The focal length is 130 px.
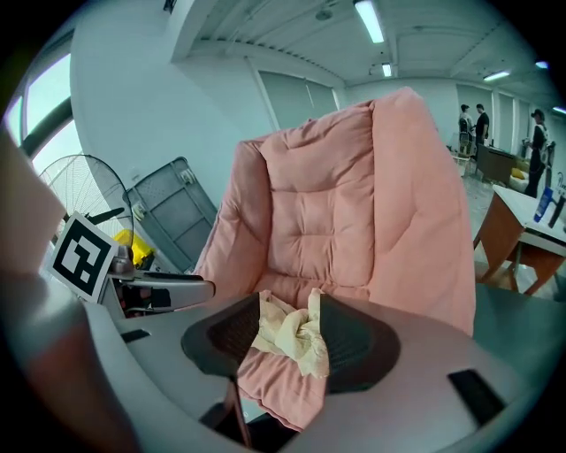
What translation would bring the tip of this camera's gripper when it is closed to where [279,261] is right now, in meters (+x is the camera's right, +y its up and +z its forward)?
(-0.011, -0.073, 0.368)

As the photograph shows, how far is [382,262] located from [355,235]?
101 mm

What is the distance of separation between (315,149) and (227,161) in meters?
1.525

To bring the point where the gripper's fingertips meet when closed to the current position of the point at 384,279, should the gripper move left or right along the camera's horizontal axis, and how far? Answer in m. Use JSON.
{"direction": "right", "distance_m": 0.218}

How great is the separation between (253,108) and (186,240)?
6.563 feet

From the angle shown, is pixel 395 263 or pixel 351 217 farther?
pixel 351 217

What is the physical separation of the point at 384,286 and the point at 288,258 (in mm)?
305

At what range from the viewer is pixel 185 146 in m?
1.120

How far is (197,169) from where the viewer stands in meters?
1.277

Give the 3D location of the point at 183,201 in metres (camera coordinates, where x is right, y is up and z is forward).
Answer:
(-0.966, 0.242, 1.091)

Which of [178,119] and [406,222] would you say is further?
[178,119]

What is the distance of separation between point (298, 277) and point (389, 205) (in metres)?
0.355

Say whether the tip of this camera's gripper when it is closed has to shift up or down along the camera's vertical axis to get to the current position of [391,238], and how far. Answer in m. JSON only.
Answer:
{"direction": "up", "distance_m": 0.028}

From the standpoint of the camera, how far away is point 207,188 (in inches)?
54.82

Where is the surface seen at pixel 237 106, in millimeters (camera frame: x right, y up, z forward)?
(-645, 1636, 1407)

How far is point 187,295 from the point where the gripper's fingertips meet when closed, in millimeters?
111

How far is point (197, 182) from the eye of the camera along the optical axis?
1.139 meters

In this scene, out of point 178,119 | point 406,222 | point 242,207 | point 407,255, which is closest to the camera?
point 407,255

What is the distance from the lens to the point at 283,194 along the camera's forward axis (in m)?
0.472

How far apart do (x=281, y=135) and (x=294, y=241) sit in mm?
363

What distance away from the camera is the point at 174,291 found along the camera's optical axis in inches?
4.52

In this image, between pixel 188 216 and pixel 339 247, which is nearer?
pixel 339 247

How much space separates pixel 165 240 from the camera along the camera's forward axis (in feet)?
3.310

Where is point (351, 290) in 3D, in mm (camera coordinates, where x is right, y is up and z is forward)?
(189, -181, 336)

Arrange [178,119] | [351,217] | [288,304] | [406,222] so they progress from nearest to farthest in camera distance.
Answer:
[406,222]
[351,217]
[288,304]
[178,119]

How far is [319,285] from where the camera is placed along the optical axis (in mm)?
411

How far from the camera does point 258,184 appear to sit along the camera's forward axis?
47.5cm
